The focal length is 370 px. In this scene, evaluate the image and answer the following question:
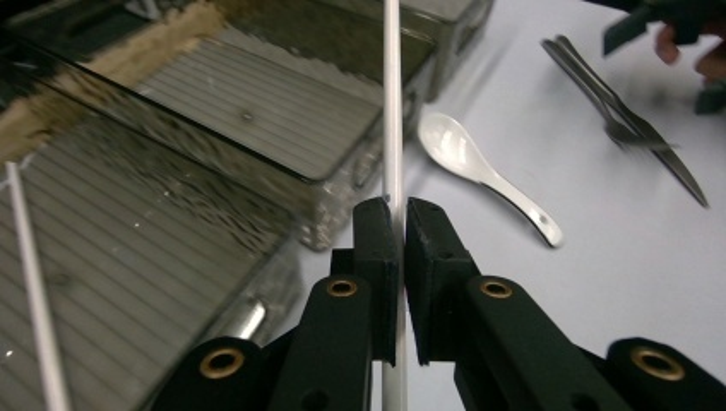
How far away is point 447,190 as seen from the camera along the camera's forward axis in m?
0.283

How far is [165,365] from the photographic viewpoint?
20.3 cm

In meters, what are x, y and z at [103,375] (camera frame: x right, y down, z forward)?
(-0.140, 0.091, 0.198)

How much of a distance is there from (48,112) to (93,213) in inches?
3.60

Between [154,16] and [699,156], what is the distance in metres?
0.498

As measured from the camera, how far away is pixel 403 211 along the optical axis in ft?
0.340

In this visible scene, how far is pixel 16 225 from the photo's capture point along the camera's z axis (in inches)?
9.77

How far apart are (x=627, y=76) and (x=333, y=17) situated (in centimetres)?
30.2

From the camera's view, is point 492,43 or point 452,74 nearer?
point 452,74

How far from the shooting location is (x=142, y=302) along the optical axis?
221mm

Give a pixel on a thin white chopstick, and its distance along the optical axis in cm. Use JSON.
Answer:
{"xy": [391, 103], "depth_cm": 12.0}

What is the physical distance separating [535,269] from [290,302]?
0.531ft

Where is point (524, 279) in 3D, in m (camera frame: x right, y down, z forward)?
(0.106, 0.049, 0.244)

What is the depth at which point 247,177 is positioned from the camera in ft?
0.701

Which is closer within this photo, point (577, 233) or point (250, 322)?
point (250, 322)

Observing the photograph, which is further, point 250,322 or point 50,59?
point 50,59

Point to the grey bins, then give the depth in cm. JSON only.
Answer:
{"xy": [259, 129], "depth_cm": 30.9}

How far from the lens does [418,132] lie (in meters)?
0.286

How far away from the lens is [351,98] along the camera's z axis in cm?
33.7
